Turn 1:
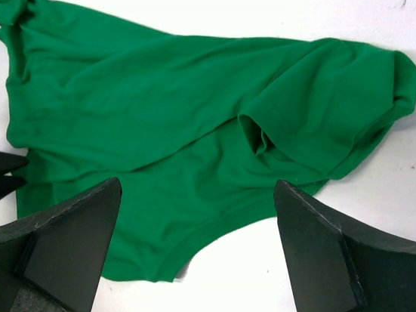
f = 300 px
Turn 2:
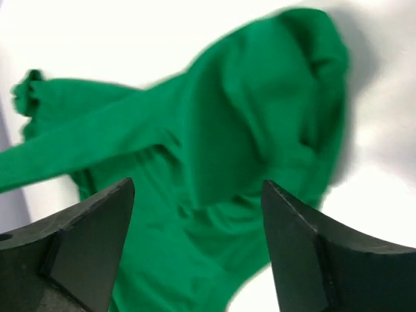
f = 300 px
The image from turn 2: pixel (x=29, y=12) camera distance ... 0.493 m
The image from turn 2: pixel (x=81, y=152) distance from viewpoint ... 0.310 m
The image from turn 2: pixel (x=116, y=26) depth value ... 0.329 m
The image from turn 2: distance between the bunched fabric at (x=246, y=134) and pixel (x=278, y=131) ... 0.021 m
